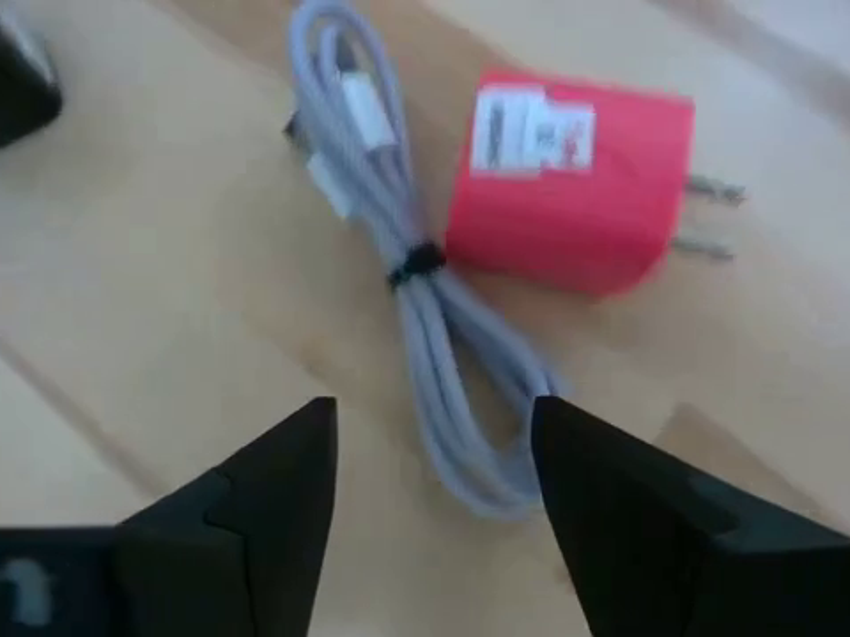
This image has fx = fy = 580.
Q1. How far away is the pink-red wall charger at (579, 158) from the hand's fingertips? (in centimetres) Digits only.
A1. 5.3

